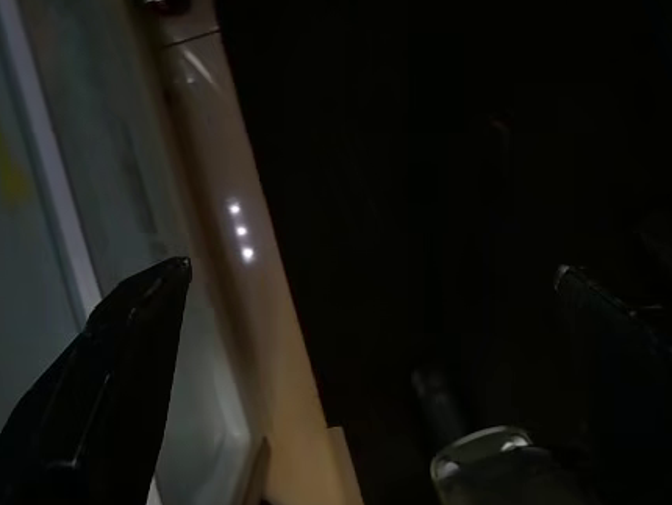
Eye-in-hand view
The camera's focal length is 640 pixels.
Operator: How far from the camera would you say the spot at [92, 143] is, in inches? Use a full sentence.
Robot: The distance between the lens and the spot at [92, 143] is 19 in.
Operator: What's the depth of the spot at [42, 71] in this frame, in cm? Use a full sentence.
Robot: From the lens, the spot at [42, 71] is about 41 cm away.
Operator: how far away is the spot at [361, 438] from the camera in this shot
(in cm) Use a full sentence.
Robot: Seen from the camera, the spot at [361, 438] lies at a depth of 72 cm.
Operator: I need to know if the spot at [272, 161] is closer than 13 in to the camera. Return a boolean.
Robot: false
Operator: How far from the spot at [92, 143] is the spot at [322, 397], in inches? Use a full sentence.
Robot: A string stretched from the spot at [322, 397] to the spot at [92, 143] would measure 15 in.
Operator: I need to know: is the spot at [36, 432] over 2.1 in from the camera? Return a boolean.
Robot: true
